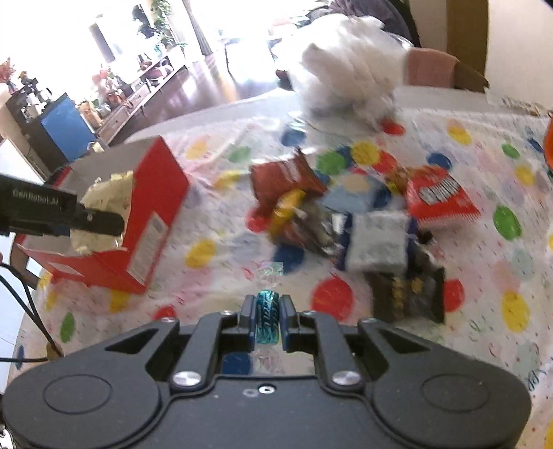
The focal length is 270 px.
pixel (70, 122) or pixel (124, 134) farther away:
pixel (124, 134)
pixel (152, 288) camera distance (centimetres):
32.4
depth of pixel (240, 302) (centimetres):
28.7
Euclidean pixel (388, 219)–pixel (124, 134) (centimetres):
301.9
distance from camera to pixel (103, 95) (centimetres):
236.9
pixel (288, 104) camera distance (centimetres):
54.3
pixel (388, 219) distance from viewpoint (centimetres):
26.4
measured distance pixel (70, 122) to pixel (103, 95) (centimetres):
91.7
